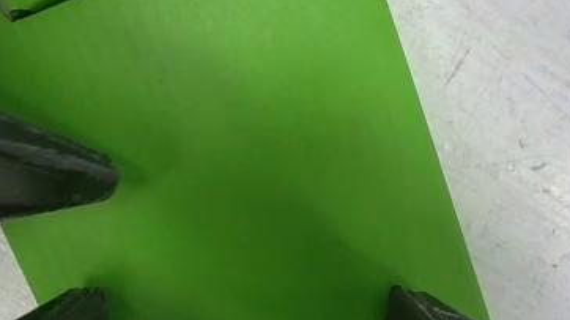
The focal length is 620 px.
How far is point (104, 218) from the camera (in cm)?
14.8
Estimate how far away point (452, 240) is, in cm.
15.0
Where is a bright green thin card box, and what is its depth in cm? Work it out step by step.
Location: (216, 49)
Endpoints: (16, 256), (424, 120)
Size in pixels = √((424 - 16)² + (256 - 120)²) = 430 px
Physical size ≈ 10.4 cm
Depth = focal length · physical size / size in pixels = 620 · 10.4 / 430 = 15.0 cm
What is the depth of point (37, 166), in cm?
10.5
